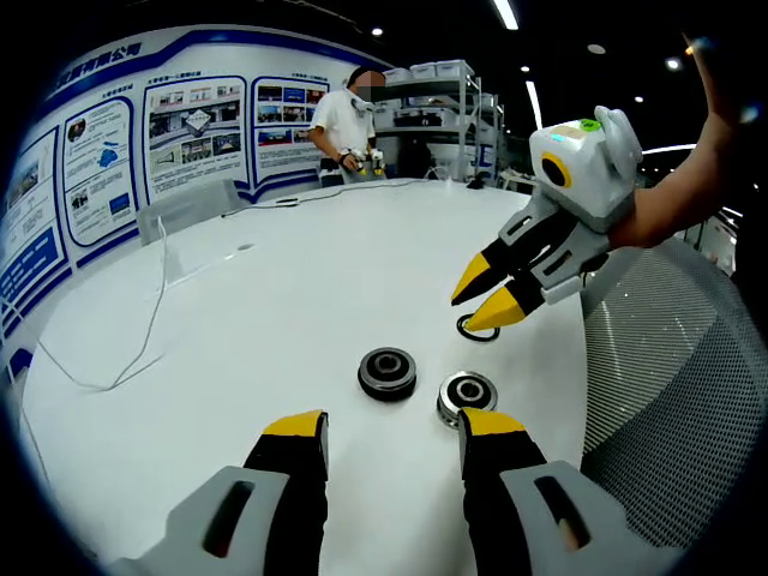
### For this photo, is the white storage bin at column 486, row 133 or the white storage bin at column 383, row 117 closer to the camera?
the white storage bin at column 383, row 117

